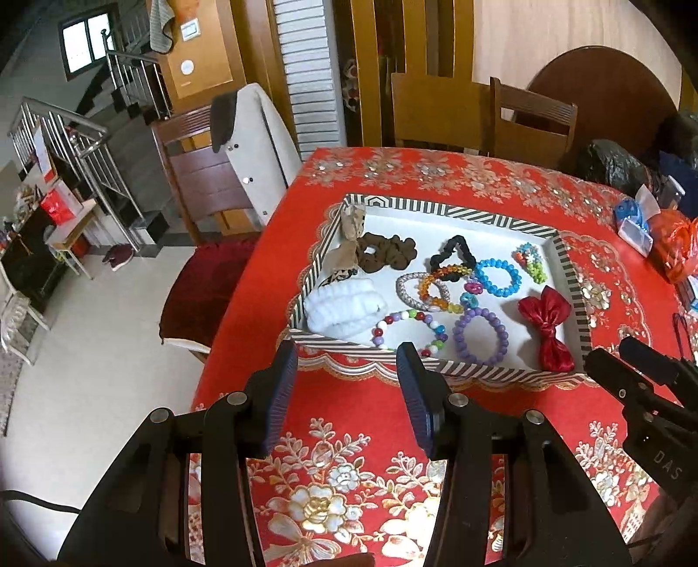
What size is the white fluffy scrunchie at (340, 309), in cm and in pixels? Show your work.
True size ≈ 7.7 cm
Opposite edges: (307, 321), (380, 295)
Size in pixels = sqrt((380 - 307)^2 + (321 - 295)^2) = 77 px
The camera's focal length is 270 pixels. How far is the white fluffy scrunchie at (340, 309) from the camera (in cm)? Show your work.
Depth = focal length * true size / size in pixels = 270 * 7.7 / 77 = 27.0 cm
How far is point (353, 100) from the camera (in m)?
0.962
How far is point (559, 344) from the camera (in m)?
0.221
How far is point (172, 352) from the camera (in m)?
1.103
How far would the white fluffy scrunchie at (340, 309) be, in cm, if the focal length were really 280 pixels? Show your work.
Depth = focal length * true size / size in pixels = 280 * 7.7 / 77 = 28.0 cm
